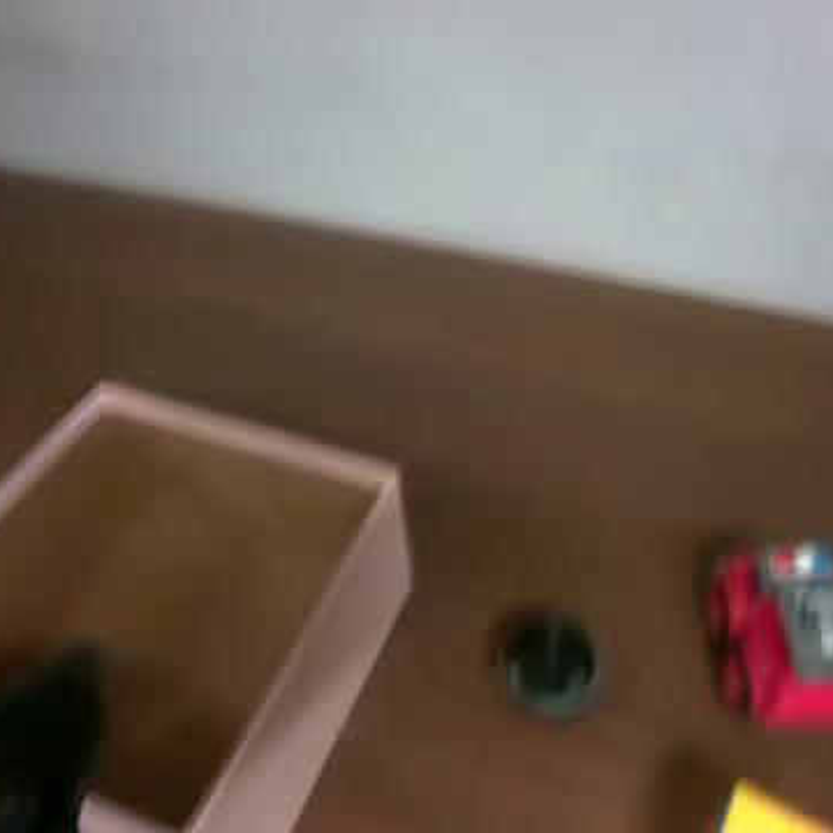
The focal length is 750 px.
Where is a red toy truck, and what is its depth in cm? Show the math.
Location: (790, 623)
Edges: (791, 544), (791, 725)
Size in pixels = 725 − 544 = 181 px
True size ≈ 8.6 cm
Distance from the camera = focal length × true size ÷ size in pixels = 750 × 8.6 ÷ 181 = 35.6 cm
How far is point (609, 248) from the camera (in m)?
0.656
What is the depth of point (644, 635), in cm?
42.3
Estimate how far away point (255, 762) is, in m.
0.292
